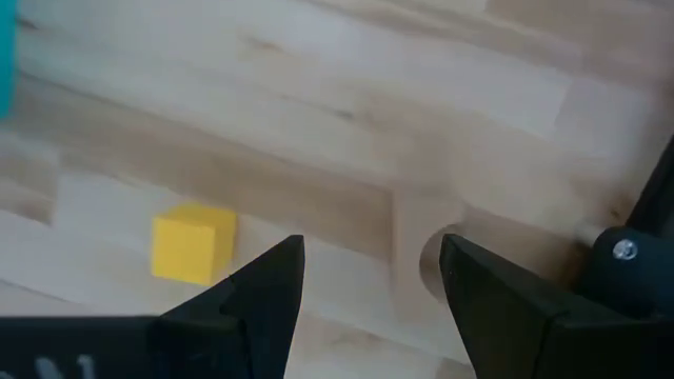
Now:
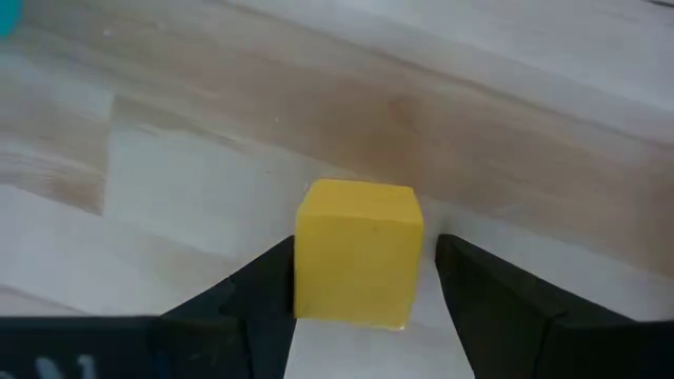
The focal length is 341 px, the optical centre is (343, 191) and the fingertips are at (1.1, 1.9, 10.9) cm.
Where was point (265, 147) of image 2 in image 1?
[155, 187]
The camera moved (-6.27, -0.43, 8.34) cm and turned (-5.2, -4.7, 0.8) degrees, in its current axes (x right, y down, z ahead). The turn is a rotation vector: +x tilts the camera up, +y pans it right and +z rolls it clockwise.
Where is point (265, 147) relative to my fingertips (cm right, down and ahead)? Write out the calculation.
Same point in image 1: (155, 187)
Lens distortion: small
With the camera's turn undone = (155, 187) rotated by (5.2, 4.7, -0.8) degrees = (189, 159)
Disparity in x = 189 - 265 = -76 px
Pixels from centre = 189 - 343 = -154 px
Depth = (focal length * move right - pixels from centre * move ahead) / disparity = (341 * (-6.27) - (-154) * 8.34) / (-76) = (-2138.07 - (-1284.36)) / (-76) = -853.71 / (-76) = 11.2 cm
Right of the camera = (x - centre x) * depth / focal length = (265 - 343) * 11.2 / 341 = -2.6 cm
Down from the camera = (y - centre y) * depth / focal length = (147 - 191) * 11.2 / 341 = -1.4 cm
From the fingertips = (right, down, depth) - fingertips = (-2.6, -1.4, 11.2) - (1.1, 1.9, 10.9) = (-3.7, -3.3, 0.3) cm
Would closing now pinch that exact spot? no
